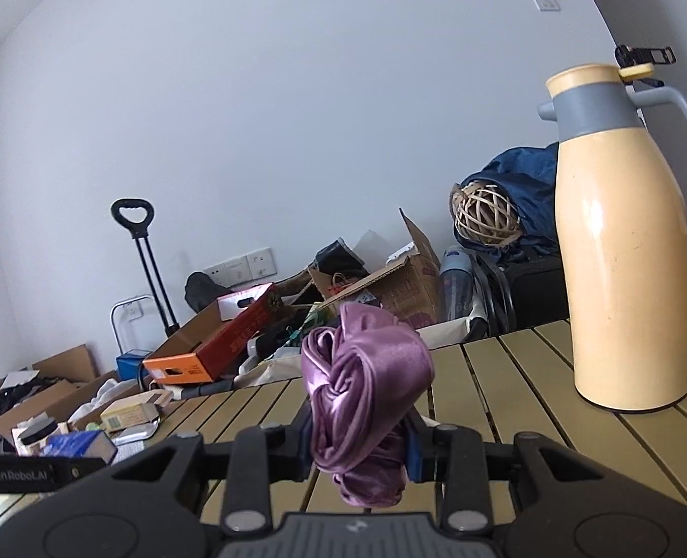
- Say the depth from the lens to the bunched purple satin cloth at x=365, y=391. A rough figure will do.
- 10cm
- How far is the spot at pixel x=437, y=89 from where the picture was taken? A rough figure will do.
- 107cm
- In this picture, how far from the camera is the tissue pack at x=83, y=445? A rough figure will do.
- 19cm
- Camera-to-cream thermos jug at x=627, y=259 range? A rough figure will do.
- 25cm
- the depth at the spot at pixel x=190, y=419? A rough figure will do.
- 59cm
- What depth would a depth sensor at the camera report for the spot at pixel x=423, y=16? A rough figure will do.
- 104cm
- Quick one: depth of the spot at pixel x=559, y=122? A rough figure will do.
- 29cm
